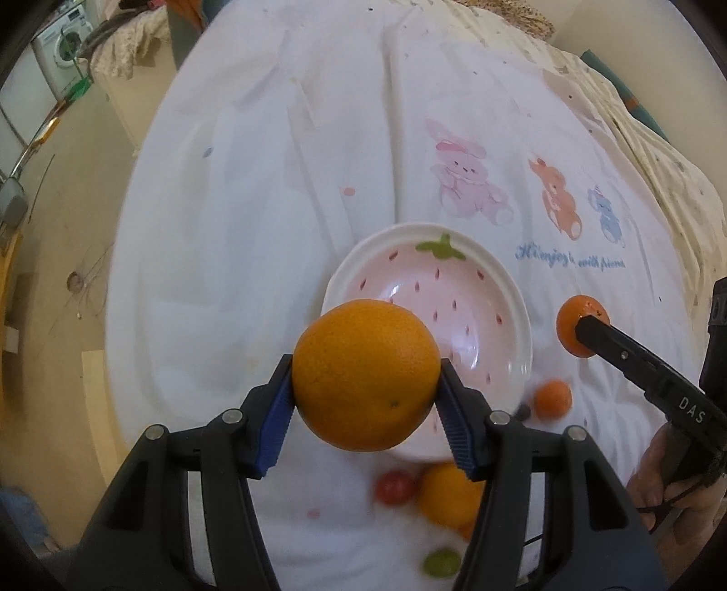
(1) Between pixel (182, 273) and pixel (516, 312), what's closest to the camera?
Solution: pixel (182, 273)
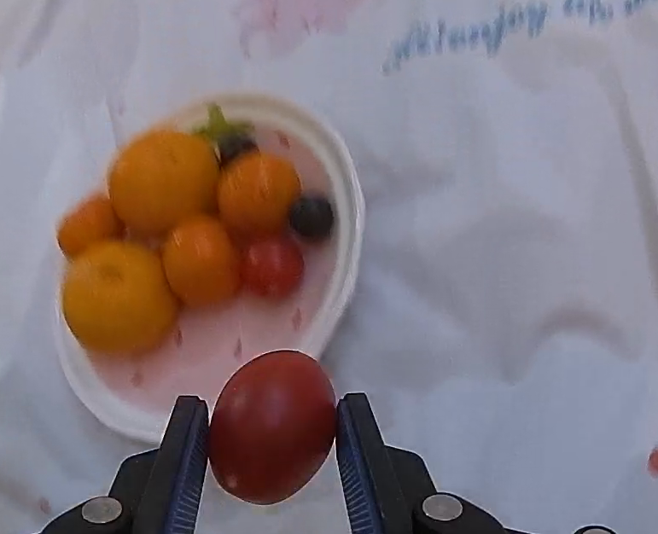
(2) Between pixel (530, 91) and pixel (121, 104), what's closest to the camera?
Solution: pixel (530, 91)
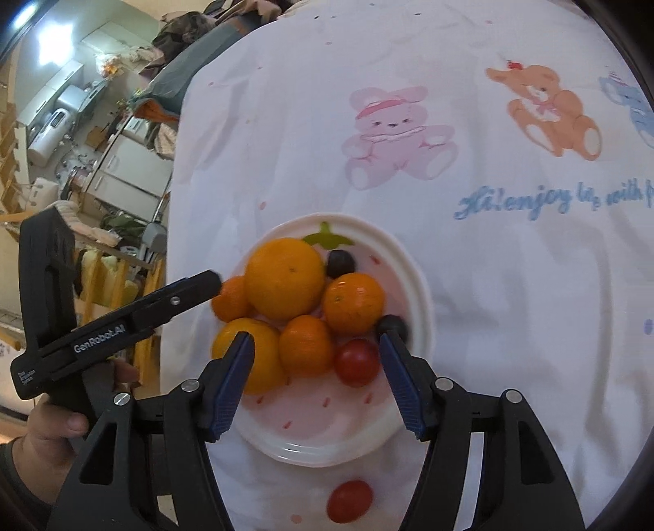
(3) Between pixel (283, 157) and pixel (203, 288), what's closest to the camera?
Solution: pixel (203, 288)
